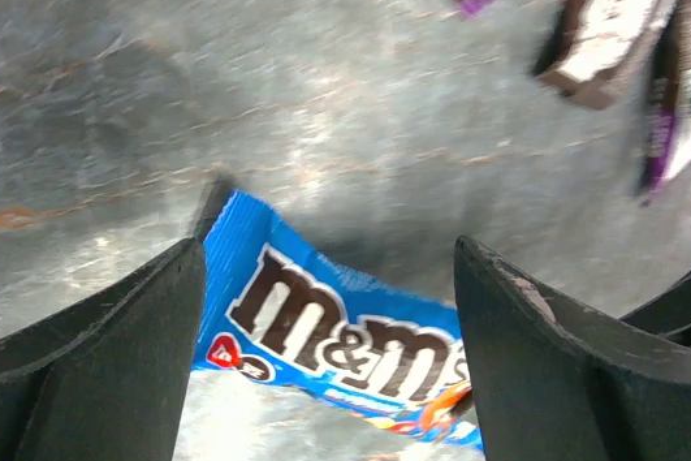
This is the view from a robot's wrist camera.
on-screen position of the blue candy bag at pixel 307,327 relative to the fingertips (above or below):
below
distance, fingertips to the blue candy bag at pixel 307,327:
4 cm
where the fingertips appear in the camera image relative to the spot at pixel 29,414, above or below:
above
